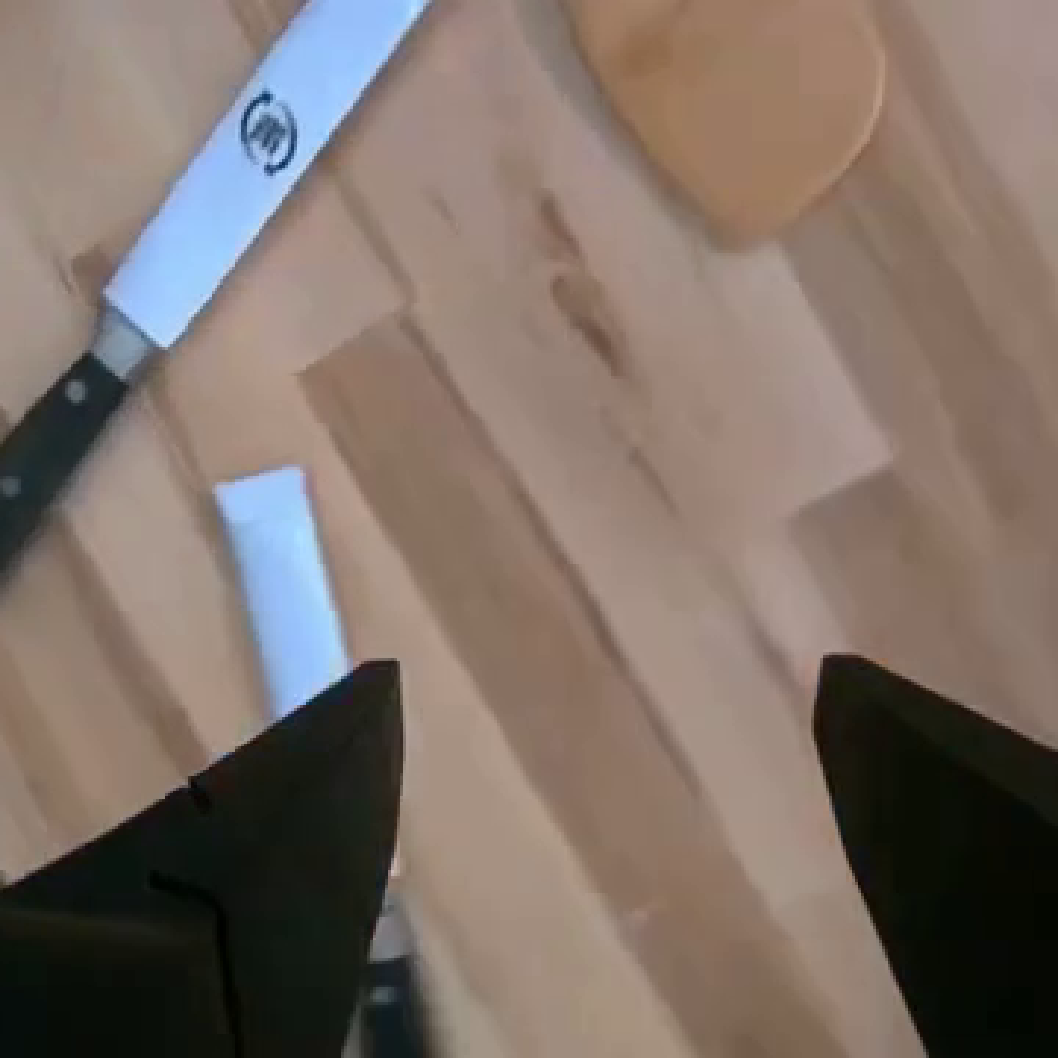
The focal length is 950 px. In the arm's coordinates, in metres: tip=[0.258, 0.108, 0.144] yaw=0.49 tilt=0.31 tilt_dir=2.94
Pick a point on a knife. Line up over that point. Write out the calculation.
Knife: at (207, 216)
Going straight down, the gripper lands at: (715, 512)
Gap right in the image ≈ -0.138 m
Gap up in the image ≈ 0.079 m
Image right, in the arm's axes = (cos(yaw), sin(yaw)) = (cos(0.49), sin(0.49)) = (0.882, 0.471)
Image up, in the arm's axes = (-sin(yaw), cos(yaw)) = (-0.471, 0.882)
Move = gap right × image right + gap up × image up = -0.138 × (0.882, 0.471) + 0.079 × (-0.471, 0.882) = (-0.159, 0.005) m
Target = tip + move = (0.258, 0.108) + (-0.159, 0.005) = (0.099, 0.113) m
Distance to move = √((-0.159)² + 0.005²) = 0.159 m
Lined up before moving (within 0.02 m)? 0.159 ≥ 0.02, so no
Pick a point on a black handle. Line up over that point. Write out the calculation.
Black handle: at (42, 451)
Going straight down, the gripper lands at: (715, 512)
Gap right in the image ≈ -0.189 m
Gap up in the image ≈ 0.016 m
Image right, in the arm's axes = (cos(yaw), sin(yaw)) = (cos(0.49), sin(0.49)) = (0.882, 0.471)
Image up, in the arm's axes = (-sin(yaw), cos(yaw)) = (-0.471, 0.882)
Move = gap right × image right + gap up × image up = -0.189 × (0.882, 0.471) + 0.016 × (-0.471, 0.882) = (-0.174, -0.075) m
Target = tip + move = (0.258, 0.108) + (-0.174, -0.075) = (0.084, 0.033) m
Distance to move = √((-0.174)² + (-0.075)²) = 0.189 m
Lined up before moving (within 0.02 m)? 0.189 ≥ 0.02, so no
